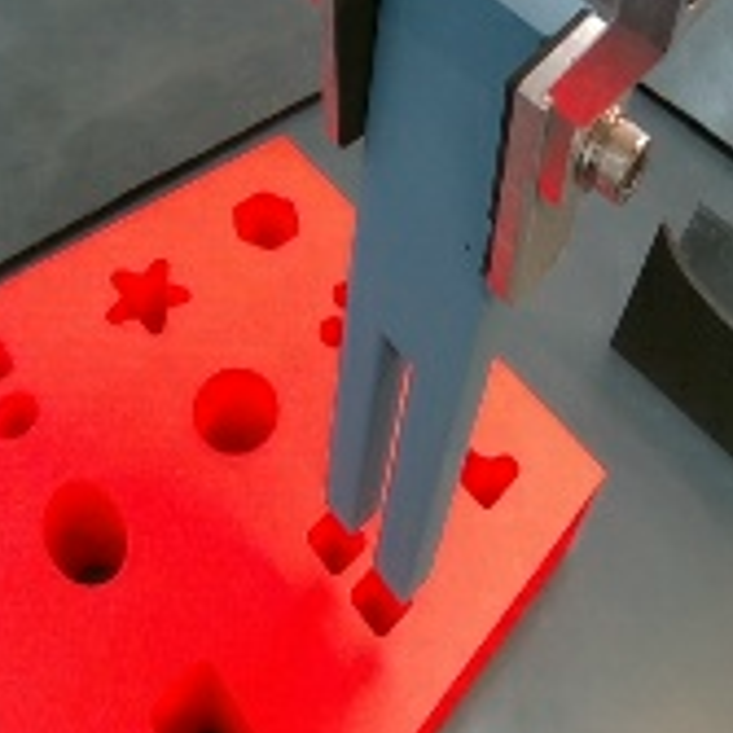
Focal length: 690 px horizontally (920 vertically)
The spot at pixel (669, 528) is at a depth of 35.5 cm.
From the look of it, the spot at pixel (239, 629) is 24.8 cm from the camera.
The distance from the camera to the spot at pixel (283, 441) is 29.0 cm.
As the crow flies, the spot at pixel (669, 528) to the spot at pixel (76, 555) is 28.4 cm.
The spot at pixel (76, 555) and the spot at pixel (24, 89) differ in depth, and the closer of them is the spot at pixel (76, 555).
